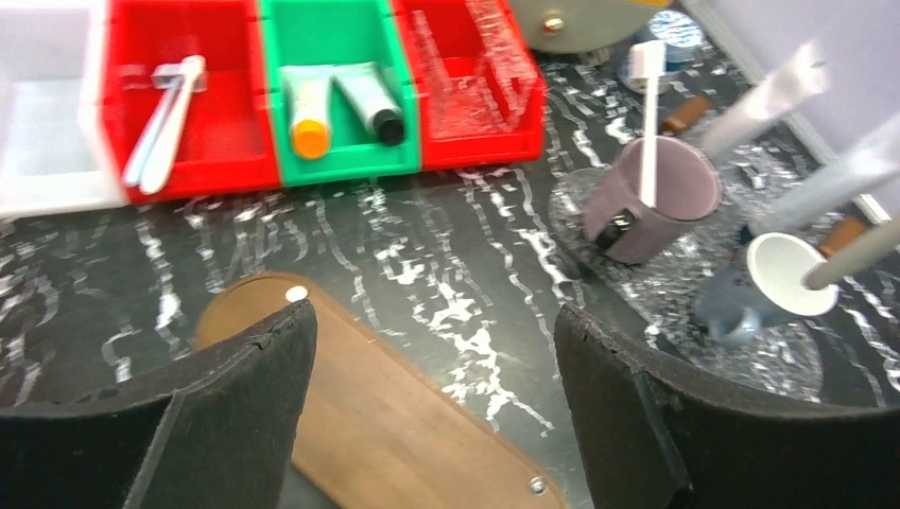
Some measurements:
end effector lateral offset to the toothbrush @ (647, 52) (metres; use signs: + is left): -0.17
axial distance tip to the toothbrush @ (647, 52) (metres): 0.27
